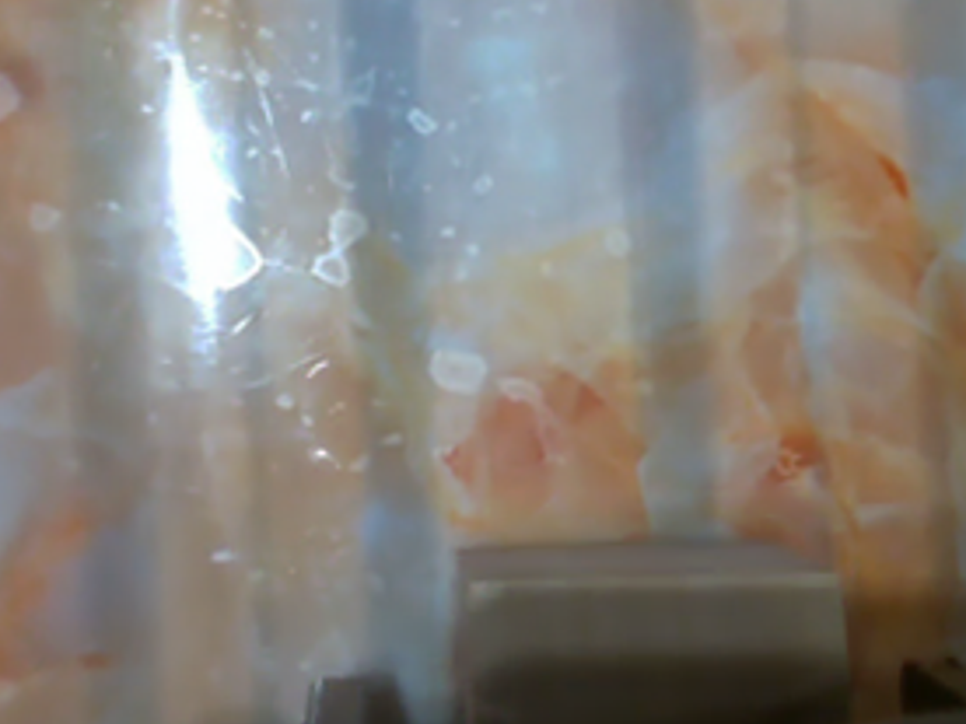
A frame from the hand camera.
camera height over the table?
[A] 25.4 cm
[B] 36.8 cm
[A] 25.4 cm
